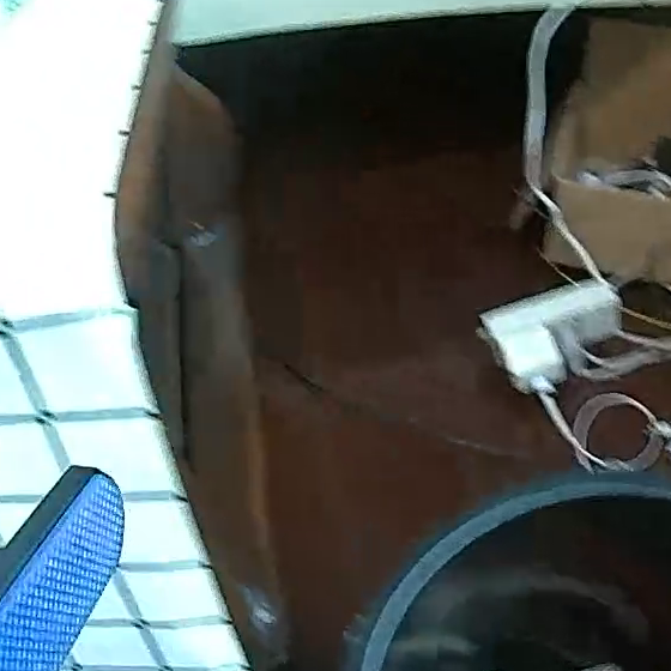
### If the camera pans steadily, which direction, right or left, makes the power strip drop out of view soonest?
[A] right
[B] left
B

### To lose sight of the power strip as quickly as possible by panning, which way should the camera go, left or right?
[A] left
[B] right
A

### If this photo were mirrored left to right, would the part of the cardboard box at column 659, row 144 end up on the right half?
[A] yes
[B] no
B

